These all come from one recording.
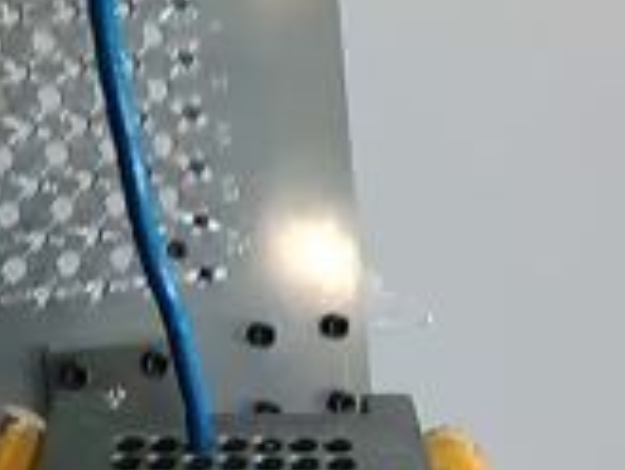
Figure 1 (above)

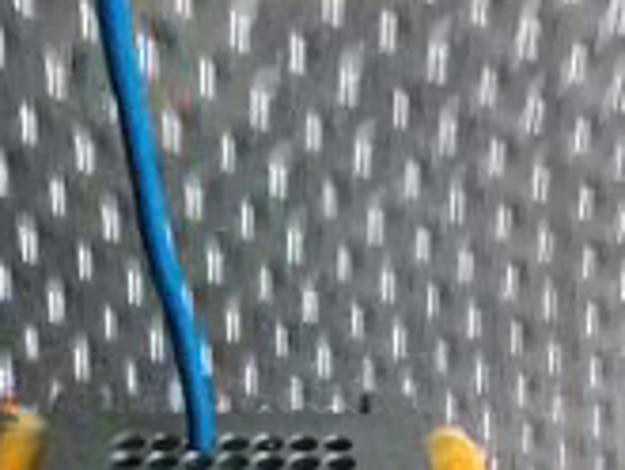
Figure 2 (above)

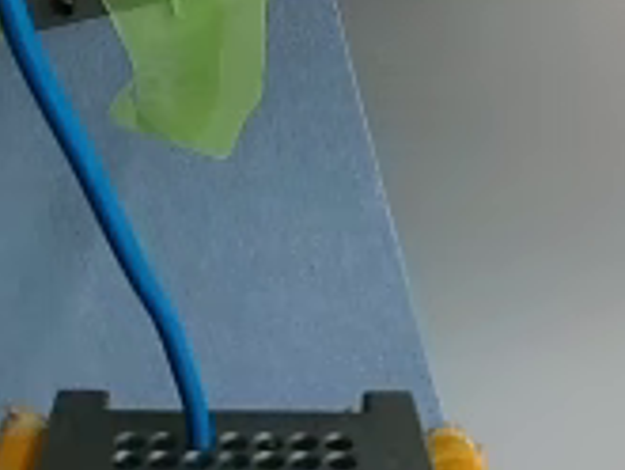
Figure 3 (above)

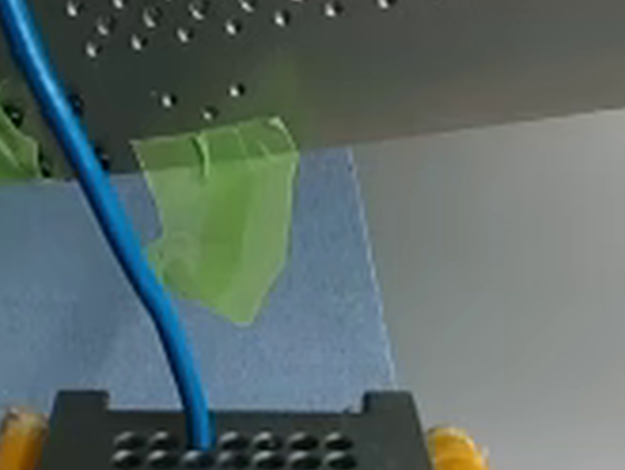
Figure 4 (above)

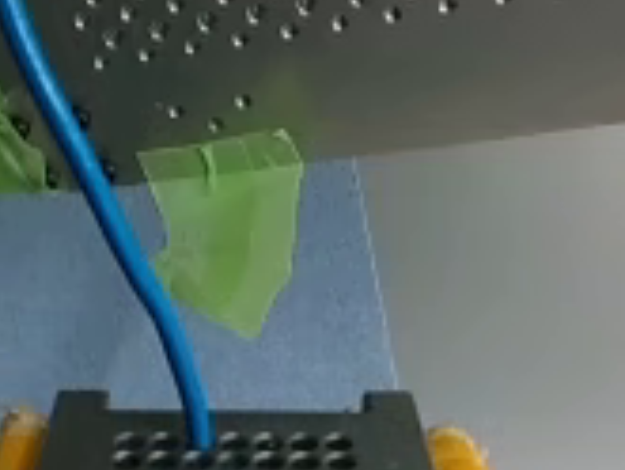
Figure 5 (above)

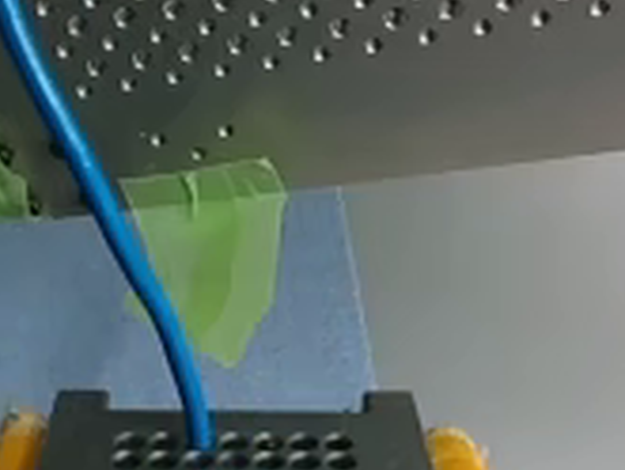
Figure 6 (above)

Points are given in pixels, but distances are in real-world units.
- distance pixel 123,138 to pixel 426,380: 298mm
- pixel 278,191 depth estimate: 496mm
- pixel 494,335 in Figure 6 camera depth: 687mm
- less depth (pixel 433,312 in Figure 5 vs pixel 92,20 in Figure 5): pixel 92,20 in Figure 5
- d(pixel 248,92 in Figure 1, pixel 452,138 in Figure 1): 725mm
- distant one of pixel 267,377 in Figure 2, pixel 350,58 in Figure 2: pixel 267,377 in Figure 2
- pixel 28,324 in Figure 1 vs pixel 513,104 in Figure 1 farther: pixel 513,104 in Figure 1
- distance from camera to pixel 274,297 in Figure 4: 674mm
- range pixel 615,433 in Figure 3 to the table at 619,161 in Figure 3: 188mm
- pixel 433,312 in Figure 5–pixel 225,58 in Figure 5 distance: 282mm
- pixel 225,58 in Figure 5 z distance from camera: 459mm
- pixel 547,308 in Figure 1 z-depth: 1169mm
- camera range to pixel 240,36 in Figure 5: 454mm
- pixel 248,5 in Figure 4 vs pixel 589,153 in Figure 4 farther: pixel 589,153 in Figure 4
